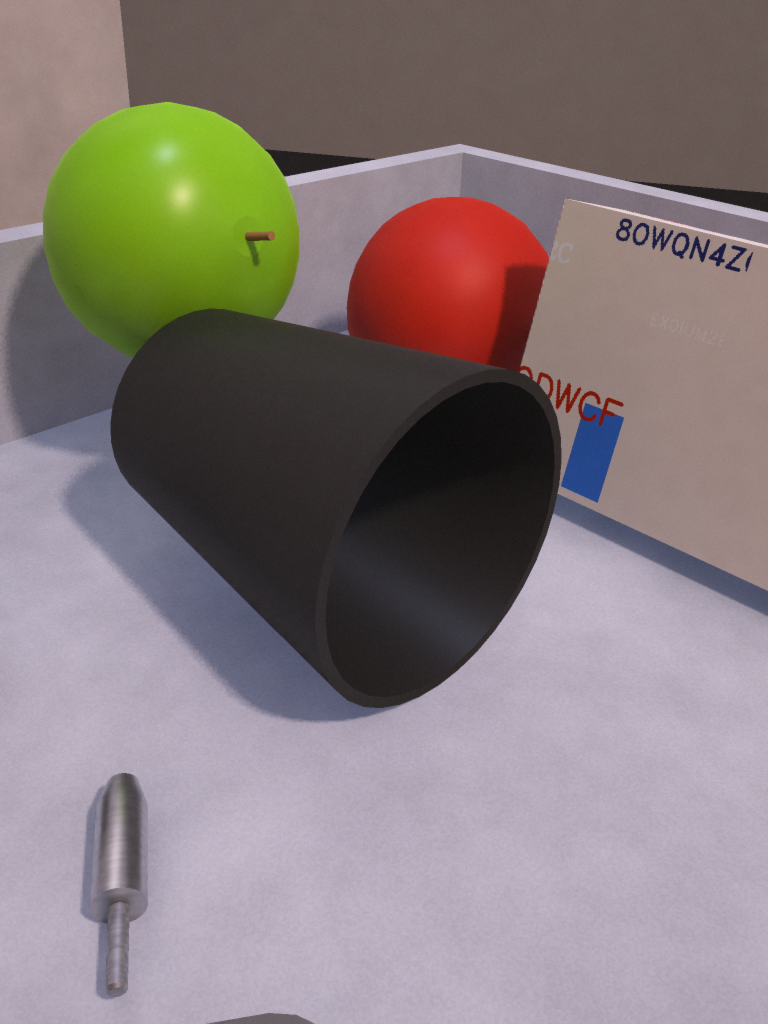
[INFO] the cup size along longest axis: 0.12 metres
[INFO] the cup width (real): 0.08 metres
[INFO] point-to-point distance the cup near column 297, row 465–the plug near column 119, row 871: 0.09 metres
